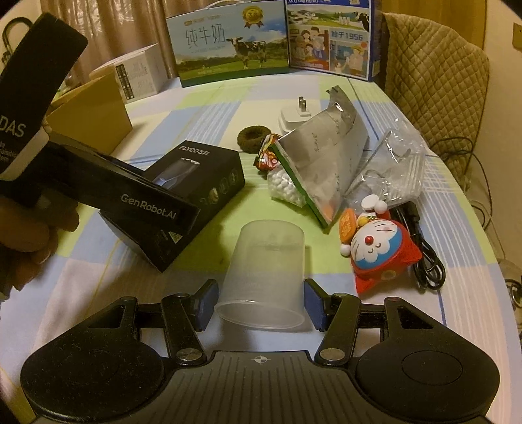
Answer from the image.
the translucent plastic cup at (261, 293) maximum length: 72 millimetres
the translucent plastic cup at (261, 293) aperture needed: 45 millimetres
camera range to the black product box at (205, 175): 205 millimetres
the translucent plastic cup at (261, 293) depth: 123 millimetres
